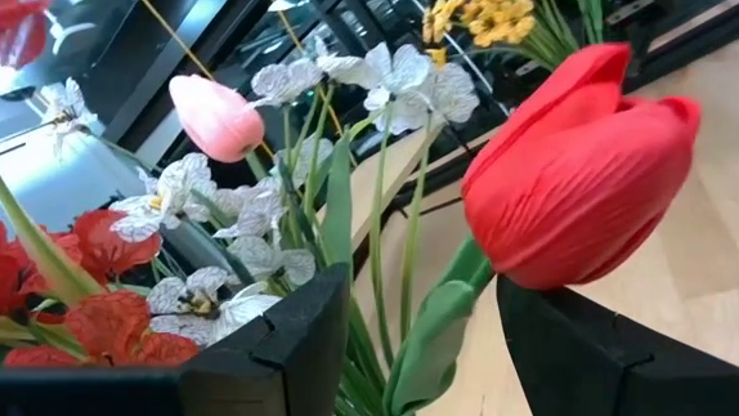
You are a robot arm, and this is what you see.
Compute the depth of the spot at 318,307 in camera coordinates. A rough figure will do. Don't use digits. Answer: eight centimetres
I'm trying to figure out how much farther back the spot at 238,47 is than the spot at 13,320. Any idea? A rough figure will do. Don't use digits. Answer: three hundred fifty-five centimetres
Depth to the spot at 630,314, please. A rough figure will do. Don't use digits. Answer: thirty-three centimetres
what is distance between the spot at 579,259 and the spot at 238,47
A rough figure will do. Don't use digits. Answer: four hundred two centimetres
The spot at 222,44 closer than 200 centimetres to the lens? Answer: no
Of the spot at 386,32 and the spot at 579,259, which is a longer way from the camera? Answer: the spot at 386,32
